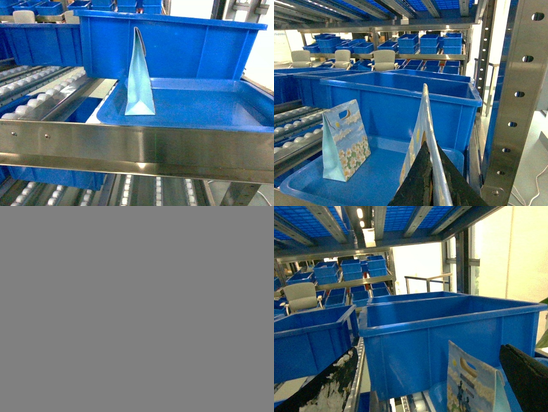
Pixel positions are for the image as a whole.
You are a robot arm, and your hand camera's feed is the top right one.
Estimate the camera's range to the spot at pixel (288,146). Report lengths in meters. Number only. 0.523
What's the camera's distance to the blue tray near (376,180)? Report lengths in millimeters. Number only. 374
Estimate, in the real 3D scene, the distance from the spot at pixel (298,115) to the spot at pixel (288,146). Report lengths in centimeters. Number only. 38.0
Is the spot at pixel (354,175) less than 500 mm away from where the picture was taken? yes
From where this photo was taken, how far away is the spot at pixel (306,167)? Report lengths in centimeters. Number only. 36.1
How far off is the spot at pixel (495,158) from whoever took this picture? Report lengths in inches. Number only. 11.6
